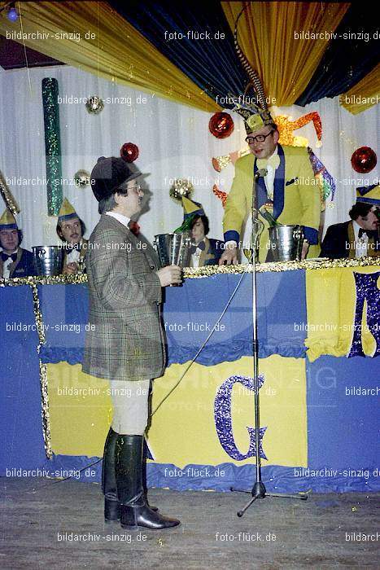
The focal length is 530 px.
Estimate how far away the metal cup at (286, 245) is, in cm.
289.1
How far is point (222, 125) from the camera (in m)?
6.16
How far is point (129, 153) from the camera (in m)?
6.36
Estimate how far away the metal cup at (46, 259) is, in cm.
327.3
